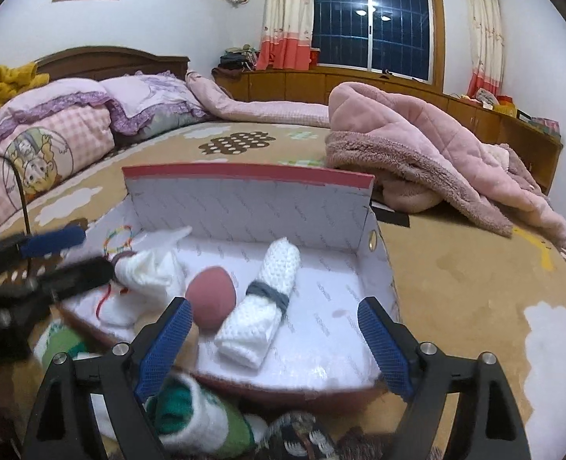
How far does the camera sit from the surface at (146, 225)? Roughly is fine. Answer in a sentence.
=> It's 27 centimetres away.
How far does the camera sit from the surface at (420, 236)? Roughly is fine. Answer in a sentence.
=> It's 27 centimetres away.
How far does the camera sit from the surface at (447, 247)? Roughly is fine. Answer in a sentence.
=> It's 25 centimetres away.
